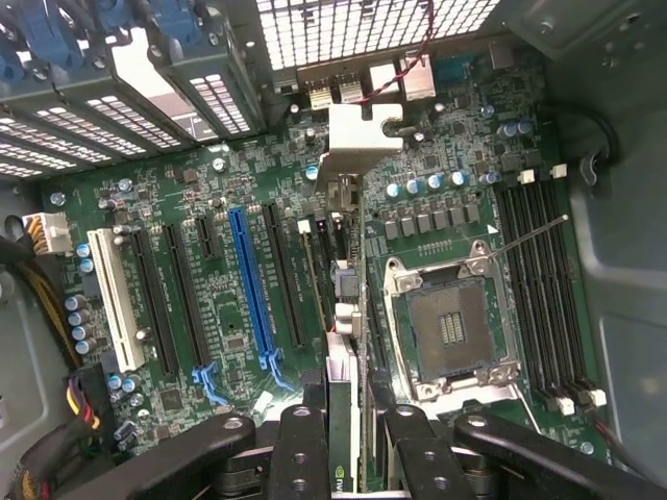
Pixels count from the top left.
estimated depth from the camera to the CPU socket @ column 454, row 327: 10.3 inches.
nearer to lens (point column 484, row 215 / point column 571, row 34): Point column 571, row 34.
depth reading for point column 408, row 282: 10.0 inches.
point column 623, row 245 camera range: 9.0 inches.
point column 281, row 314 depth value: 10.1 inches.
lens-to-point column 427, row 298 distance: 10.2 inches.
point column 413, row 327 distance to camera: 10.2 inches.
